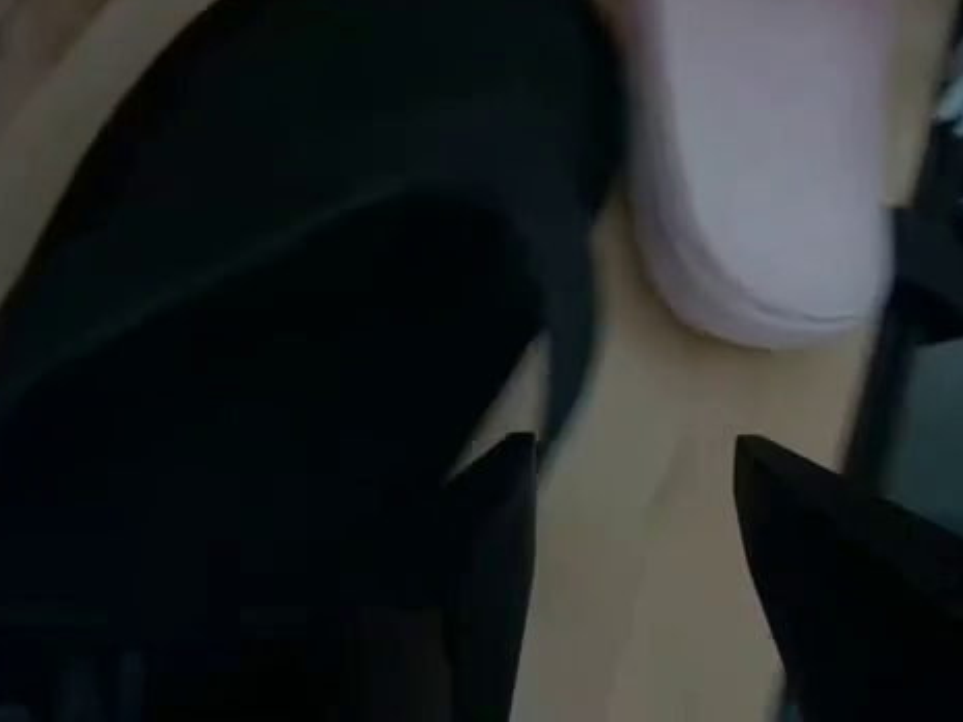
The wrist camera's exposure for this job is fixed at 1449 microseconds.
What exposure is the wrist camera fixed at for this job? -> 1449 microseconds
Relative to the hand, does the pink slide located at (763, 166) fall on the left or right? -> Right
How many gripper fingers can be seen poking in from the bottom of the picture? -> Two gripper fingers can be seen.
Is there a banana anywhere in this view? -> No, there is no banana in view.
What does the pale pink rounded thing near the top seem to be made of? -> It seems to be made of a soft foam or rubber.
